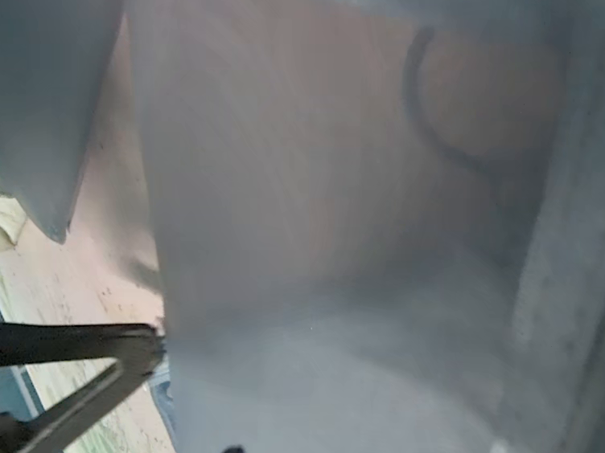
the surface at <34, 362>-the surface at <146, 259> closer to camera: surface at <34, 362>
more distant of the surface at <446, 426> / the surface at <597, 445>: surface at <446, 426>
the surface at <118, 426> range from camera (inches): 15.6
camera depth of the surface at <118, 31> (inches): 6.2
